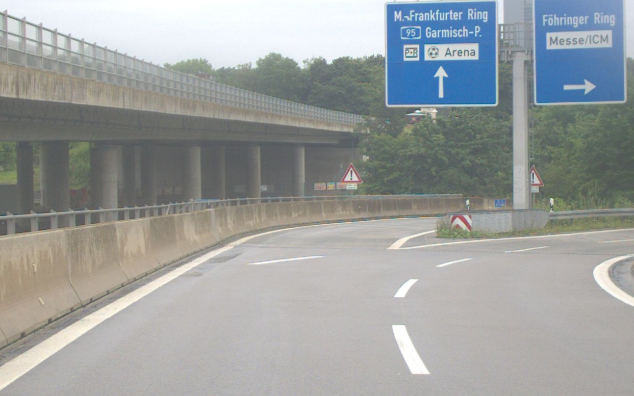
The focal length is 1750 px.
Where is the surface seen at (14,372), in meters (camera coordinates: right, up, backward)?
(-2.59, -1.49, -14.87)

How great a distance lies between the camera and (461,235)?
62.7 meters

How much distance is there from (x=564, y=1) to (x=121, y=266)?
46527 mm

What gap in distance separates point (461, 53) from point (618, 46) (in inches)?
253

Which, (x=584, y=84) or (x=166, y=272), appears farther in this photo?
(x=584, y=84)

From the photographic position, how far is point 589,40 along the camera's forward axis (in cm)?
7017

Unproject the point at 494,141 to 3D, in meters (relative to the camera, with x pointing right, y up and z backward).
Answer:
(7.22, 2.29, -71.24)

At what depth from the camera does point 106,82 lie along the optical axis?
48.4 metres

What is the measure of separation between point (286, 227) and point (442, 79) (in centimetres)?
918

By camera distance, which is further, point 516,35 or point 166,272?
point 516,35

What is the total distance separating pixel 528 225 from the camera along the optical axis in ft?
218

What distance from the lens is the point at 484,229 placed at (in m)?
63.3

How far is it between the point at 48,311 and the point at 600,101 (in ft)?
176

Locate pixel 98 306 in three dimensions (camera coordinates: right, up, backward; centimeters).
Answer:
(-284, -140, -2266)

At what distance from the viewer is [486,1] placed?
71.4 m

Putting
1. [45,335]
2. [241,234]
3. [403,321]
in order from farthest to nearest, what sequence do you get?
[241,234] → [403,321] → [45,335]

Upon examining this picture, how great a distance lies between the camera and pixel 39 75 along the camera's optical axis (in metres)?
38.0

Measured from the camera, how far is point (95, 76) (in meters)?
46.2

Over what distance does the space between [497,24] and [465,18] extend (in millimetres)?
1320

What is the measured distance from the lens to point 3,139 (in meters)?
52.7

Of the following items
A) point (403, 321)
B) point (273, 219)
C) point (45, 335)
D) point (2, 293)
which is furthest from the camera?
point (273, 219)

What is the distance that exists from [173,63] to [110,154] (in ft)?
43.8

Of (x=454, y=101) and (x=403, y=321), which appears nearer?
(x=403, y=321)
